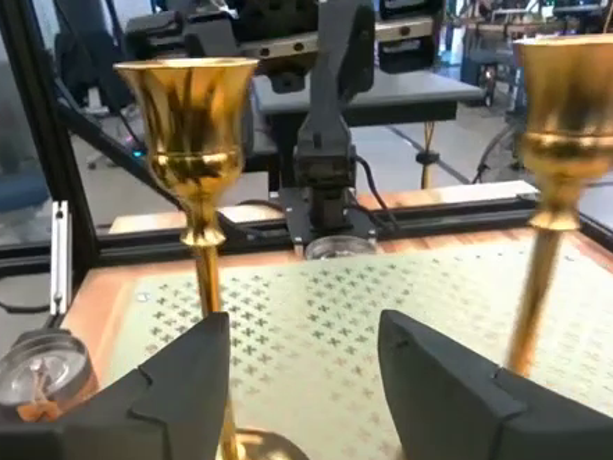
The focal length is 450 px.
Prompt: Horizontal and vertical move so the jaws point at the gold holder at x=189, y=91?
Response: Approximately 1.0 inches left and 2.1 inches up.

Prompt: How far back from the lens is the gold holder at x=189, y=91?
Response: 3.5 inches or so.

